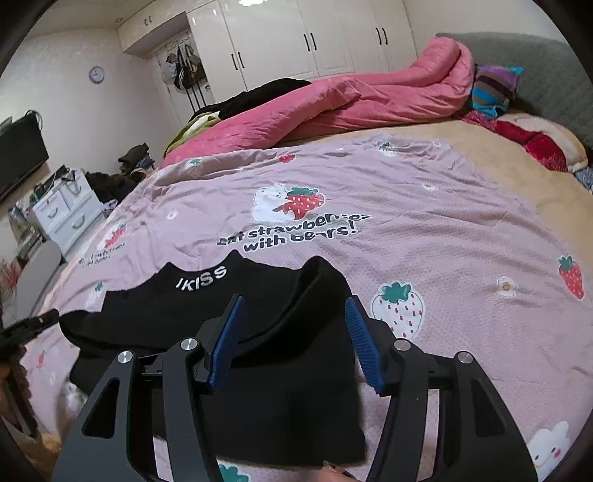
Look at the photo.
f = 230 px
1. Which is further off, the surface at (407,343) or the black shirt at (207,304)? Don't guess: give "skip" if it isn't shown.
the black shirt at (207,304)
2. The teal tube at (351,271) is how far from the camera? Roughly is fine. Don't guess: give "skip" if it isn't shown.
skip
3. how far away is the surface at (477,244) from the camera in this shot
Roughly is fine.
about 23cm
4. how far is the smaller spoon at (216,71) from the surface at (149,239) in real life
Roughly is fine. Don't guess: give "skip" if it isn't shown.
skip
